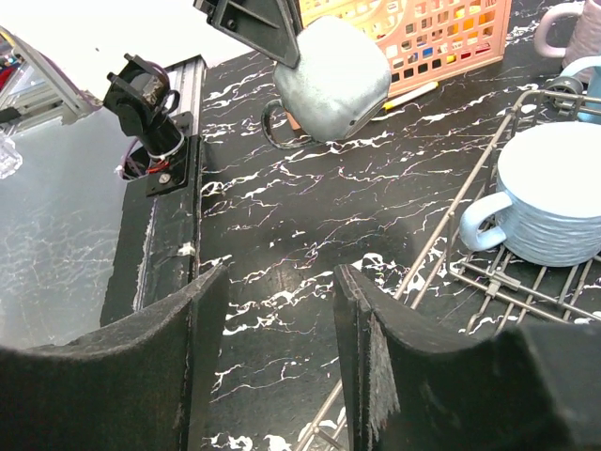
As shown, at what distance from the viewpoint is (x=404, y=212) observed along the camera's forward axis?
41.7 centimetres

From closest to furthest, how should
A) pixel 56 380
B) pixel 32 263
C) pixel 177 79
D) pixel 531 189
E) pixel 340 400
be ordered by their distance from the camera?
1. pixel 56 380
2. pixel 531 189
3. pixel 340 400
4. pixel 32 263
5. pixel 177 79

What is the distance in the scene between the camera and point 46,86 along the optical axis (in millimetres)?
921

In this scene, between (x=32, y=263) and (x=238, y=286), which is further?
(x=32, y=263)

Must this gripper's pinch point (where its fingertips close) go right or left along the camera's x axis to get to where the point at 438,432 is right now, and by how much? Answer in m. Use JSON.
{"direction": "right", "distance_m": 0.029}

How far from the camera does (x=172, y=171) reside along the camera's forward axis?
1.927 feet

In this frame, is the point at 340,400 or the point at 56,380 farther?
the point at 340,400

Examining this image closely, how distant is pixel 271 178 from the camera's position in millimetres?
515

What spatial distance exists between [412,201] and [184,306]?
1.207 ft

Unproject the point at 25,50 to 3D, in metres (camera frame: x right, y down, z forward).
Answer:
(-0.542, -0.352, 0.720)

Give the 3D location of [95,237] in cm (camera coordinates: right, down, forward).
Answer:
(-31.1, 1.2, 55.4)

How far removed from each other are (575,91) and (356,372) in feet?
1.220

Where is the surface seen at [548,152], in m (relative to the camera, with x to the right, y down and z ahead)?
(0.200, -0.062, 0.296)

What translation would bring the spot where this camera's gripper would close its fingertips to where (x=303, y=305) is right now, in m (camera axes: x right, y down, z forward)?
(0.011, 0.063, 0.235)

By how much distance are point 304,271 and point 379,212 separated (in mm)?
110

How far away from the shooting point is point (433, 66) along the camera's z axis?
523 millimetres

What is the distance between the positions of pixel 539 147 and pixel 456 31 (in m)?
0.270

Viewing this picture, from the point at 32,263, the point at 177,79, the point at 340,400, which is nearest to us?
the point at 340,400

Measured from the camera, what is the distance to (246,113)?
63.2 cm

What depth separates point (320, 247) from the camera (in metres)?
0.423

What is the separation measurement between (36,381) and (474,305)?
352 millimetres

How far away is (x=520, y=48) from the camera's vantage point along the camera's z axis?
0.528 meters

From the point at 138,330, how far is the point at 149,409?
19 millimetres

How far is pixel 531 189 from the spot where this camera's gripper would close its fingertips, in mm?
232

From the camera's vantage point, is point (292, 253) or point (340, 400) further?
point (292, 253)

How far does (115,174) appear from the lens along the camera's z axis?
64.1cm

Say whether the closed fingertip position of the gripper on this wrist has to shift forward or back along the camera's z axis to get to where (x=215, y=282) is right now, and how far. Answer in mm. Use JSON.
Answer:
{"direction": "back", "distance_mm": 28}
